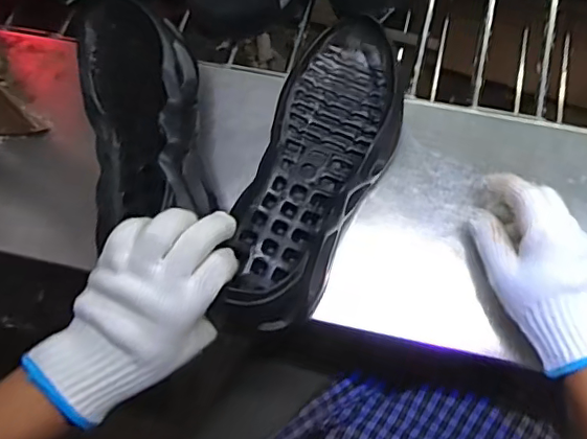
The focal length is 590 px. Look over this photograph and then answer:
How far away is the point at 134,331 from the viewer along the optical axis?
0.446 m

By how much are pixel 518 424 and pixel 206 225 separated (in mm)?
386

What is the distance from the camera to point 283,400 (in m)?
0.669

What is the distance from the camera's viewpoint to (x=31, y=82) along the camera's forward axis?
0.625 m

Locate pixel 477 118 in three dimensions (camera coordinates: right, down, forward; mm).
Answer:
(182, -100, 554)

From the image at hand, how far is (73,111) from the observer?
0.630 metres

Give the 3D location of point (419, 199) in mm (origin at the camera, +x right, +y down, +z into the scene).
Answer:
(122, -21, 552)

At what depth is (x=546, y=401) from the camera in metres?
0.626

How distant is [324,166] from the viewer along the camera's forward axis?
0.543 metres

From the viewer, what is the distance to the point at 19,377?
45.3cm

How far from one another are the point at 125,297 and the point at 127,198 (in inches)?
5.26

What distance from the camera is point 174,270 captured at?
0.455 metres

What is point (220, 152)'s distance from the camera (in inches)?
23.38

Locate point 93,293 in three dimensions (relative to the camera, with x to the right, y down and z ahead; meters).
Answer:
(-0.145, 0.052, 0.458)

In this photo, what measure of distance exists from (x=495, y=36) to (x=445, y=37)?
9.0cm
